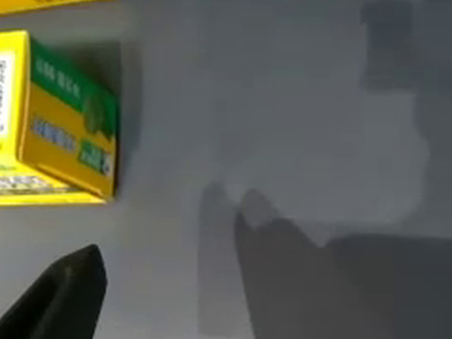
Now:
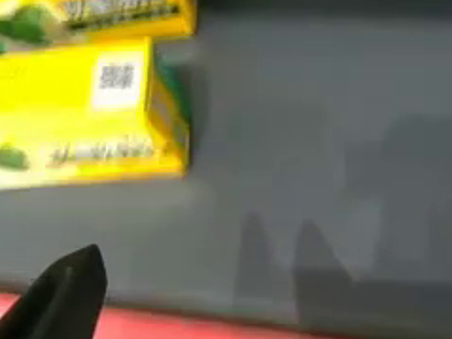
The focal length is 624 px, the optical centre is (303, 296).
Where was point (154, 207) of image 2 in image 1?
[68, 248]
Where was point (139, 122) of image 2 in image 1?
[11, 155]
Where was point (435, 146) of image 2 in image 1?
out of view
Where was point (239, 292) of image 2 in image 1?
out of view
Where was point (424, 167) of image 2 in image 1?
[440, 208]
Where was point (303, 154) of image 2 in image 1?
[268, 180]
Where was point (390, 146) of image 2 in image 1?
[392, 174]
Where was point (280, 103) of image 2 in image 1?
[239, 102]
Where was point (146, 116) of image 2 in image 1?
[22, 147]
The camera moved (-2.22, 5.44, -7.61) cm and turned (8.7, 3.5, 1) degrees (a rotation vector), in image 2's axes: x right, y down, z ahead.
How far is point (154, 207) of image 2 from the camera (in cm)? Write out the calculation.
Same point in image 1: (68, 248)
Lens distortion: small
Without the rotation = (68, 248) rotated by (-8.7, -3.5, -1) degrees = (23, 348)
Disparity in y = 348 − 207 = 141 px
Pixels from centre = 348 − 296 = 52 px
Depth = (focal length × move down − pixels from centre × move ahead) / disparity = (624 × 5.44 − 52 × (-7.61)) / 141 = (3394.56 − (-395.72)) / 141 = 3790.28 / 141 = 26.9 cm
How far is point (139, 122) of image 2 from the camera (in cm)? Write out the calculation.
Same point in image 1: (11, 155)
Lens distortion: small
Without the rotation = (11, 155) rotated by (-8.7, -3.5, -1) degrees = (-31, 255)
Disparity in x = -31 − 139 = -170 px
Pixels from centre = -31 − 303 = -334 px
Depth = (focal length × move right − pixels from centre × move ahead) / disparity = (624 × (-2.22) − (-334) × (-7.61)) / (-170) = (-1385.28 − 2541.74) / (-170) = -3927.02 / (-170) = 23.1 cm
